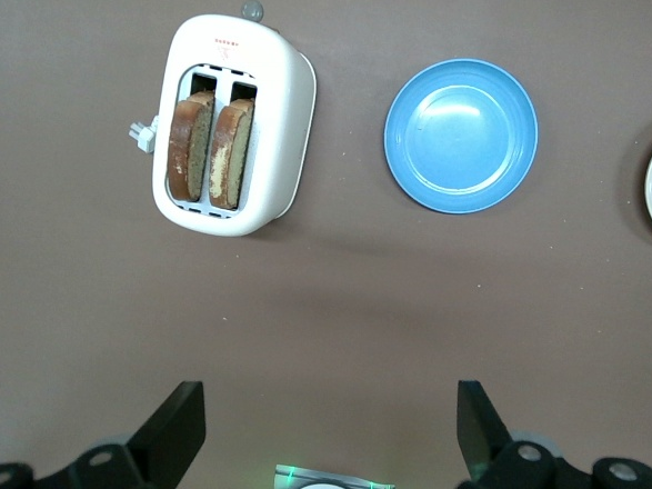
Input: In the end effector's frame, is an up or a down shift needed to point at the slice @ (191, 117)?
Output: The gripper should go up.
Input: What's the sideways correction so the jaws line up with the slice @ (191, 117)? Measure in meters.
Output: 0.137 meters to the left or so.
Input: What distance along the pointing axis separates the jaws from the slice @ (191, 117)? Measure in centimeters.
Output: 22.4 centimeters in the pointing direction.
